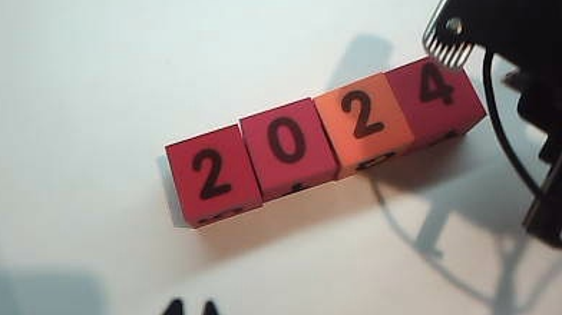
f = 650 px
Prompt: Would a 4 cm slot accommodate the red block at (288,146) widthwise?
Response: No

